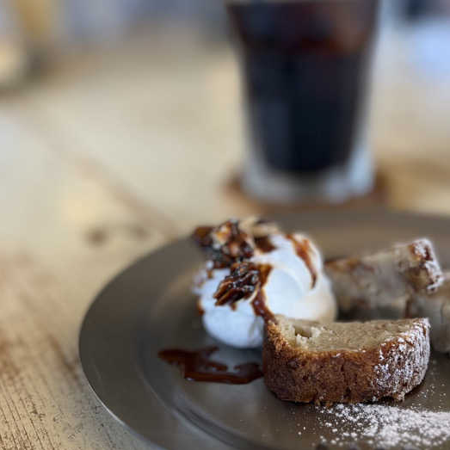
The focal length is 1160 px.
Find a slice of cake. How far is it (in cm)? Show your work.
Position in the image: (344, 358)
Edge pixels: (261, 362), (428, 356)
Span in pixels = √((428 - 261)² + (362 - 356)²) = 167 px
Physical span ≈ 5.2 cm
Depth = focal length × physical span / span in pixels = 1160 × 5.2 / 167 = 36.1 cm
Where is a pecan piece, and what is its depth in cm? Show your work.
Position in the image: (224, 243)
Edge pixels: (192, 234), (254, 249)
Span in pixels = √((254 - 192)² + (249 - 234)²) = 64 px
Physical span ≈ 2.2 cm
Depth = focal length × physical span / span in pixels = 1160 × 2.2 / 64 = 39.9 cm
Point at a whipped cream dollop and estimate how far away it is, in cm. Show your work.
Position in the image: (257, 280)
Edge pixels: (194, 278), (330, 284)
Span in pixels = √((330 - 194)² + (284 - 278)²) = 136 px
Physical span ≈ 4.7 cm
Depth = focal length × physical span / span in pixels = 1160 × 4.7 / 136 = 40.1 cm
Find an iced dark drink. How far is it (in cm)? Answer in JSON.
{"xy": [309, 65], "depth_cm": 55.0}
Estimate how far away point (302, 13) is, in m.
0.54
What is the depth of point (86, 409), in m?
0.38
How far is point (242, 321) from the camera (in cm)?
38.8
